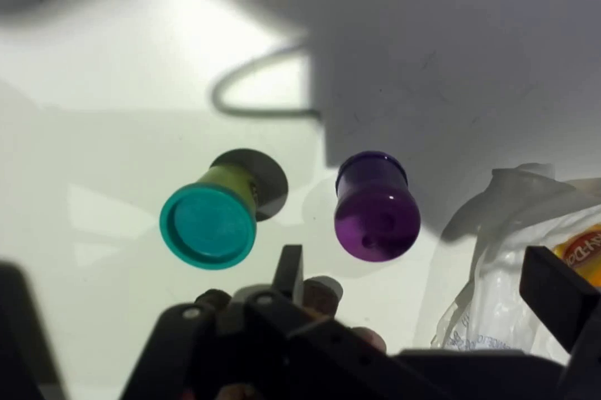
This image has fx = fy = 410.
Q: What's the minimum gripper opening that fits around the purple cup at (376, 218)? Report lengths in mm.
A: 42 mm
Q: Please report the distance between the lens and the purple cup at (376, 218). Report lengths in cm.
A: 21.0 cm
